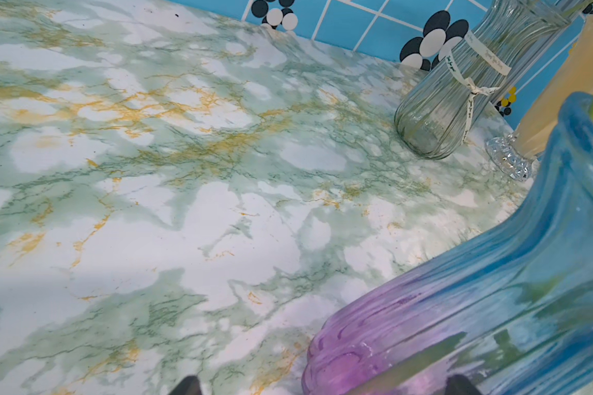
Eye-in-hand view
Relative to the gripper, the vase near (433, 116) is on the right.
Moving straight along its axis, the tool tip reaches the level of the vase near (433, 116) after 15.8 inches.
